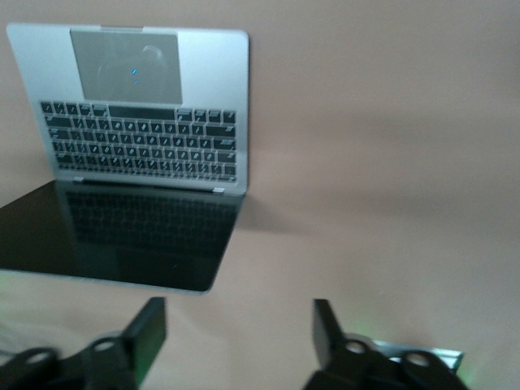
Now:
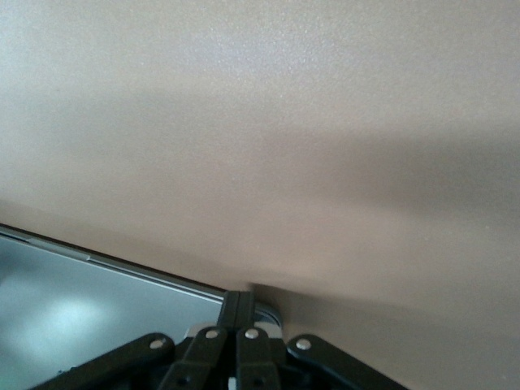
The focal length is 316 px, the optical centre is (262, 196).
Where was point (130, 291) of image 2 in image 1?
[170, 42]
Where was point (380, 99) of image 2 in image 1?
out of view
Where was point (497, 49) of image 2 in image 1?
out of view
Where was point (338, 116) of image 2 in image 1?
out of view
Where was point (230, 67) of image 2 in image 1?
out of view
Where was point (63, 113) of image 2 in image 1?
out of view
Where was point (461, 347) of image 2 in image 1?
[318, 29]
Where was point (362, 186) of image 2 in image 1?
out of view
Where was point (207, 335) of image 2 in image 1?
on the gripper
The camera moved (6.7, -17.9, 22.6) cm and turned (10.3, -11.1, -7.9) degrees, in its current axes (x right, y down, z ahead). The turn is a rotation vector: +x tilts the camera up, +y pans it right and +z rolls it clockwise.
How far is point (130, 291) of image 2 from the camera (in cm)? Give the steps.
Match in image 1: (170, 42)
Lens distortion: small
Without the rotation = (170, 42) rotated by (-10.3, 11.1, 7.9) degrees = (253, 105)
Parallax in y = 105 - 291 = -186 px
Pixels from centre = 105 - 196 = -91 px
Depth = (focal length * move down - pixels from centre * move ahead) / parallax = (316 * (-17.9) - (-91) * 22.6) / (-186) = (-5656.4 - (-2056.6)) / (-186) = -3599.8 / (-186) = 19.4 cm
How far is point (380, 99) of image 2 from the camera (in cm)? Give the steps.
Match in image 1: out of view, so can't triangulate
Depth by eye ≈ 12.5 cm
